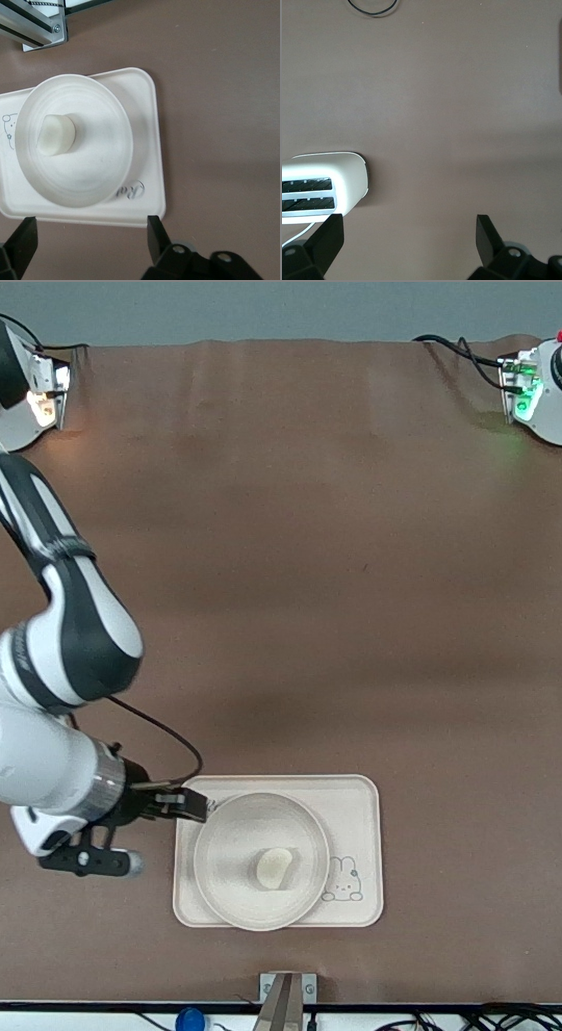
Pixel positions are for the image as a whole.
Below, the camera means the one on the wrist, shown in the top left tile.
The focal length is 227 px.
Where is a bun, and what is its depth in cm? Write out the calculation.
Pixel: (57, 135)
Edge pixels: (40, 131), (74, 140)
Size in pixels = sqrt((74 - 40)**2 + (140 - 131)**2) = 35 px
Physical size ~ 5.3 cm
Distance = focal length * physical size / size in pixels = 227 * 5.3 / 35 = 34.4 cm
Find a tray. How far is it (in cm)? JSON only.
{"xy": [149, 116], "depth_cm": 30.7}
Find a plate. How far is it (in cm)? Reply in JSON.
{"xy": [105, 169], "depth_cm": 33.8}
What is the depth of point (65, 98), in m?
0.35
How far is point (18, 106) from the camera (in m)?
0.39
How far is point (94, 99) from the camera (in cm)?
33.4
